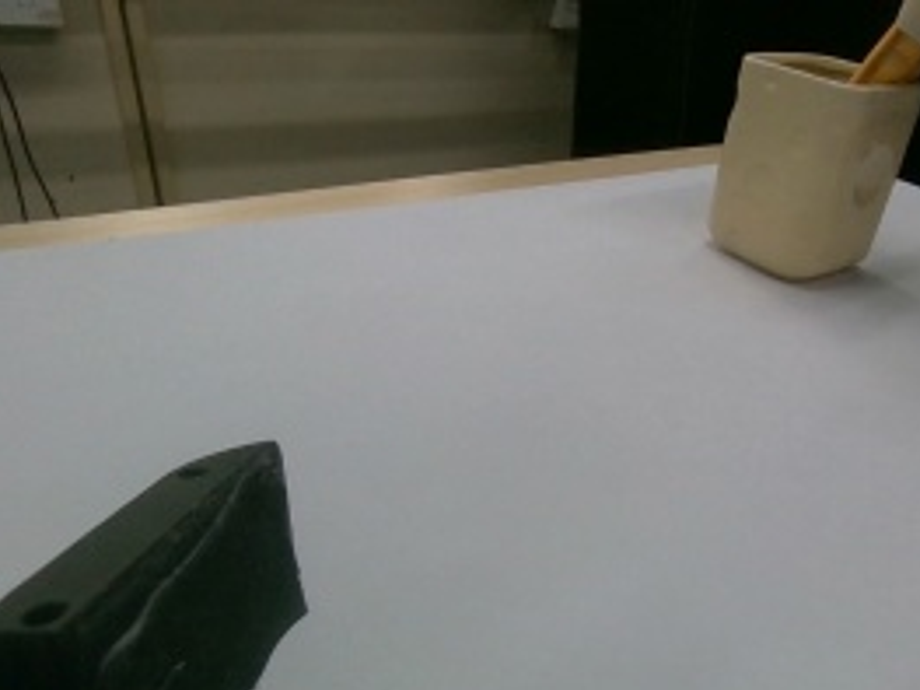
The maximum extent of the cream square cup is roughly 13.3 centimetres.
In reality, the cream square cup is 9.3 centimetres wide.
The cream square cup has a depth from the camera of 39.0 centimetres.
